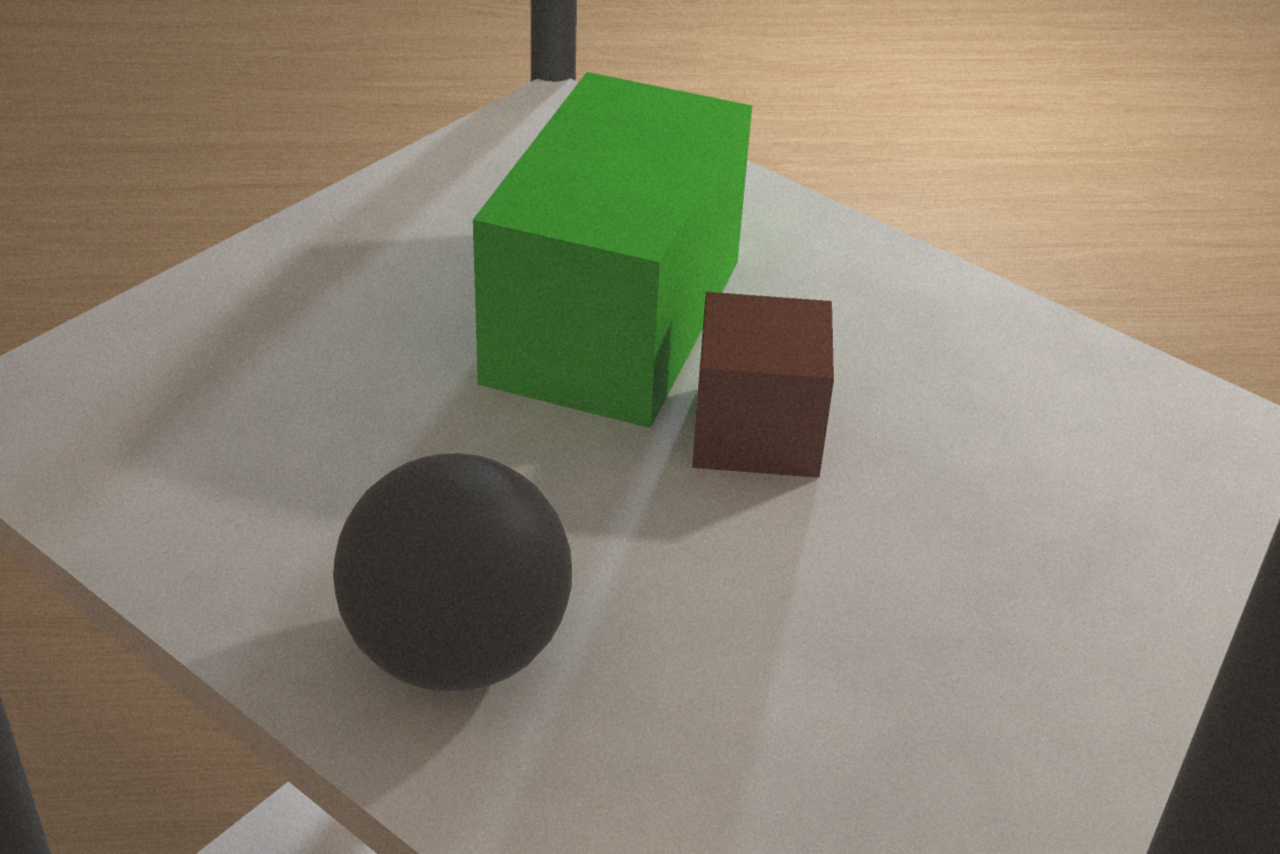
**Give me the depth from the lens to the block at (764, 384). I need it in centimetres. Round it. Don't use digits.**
Forty-five centimetres

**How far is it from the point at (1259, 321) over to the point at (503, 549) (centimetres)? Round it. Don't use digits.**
Seventy-nine centimetres

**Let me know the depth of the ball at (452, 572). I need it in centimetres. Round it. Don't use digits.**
Thirty-seven centimetres

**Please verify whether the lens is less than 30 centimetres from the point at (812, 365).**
Nope

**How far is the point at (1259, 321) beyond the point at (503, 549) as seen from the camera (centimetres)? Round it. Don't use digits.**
Sixty-six centimetres

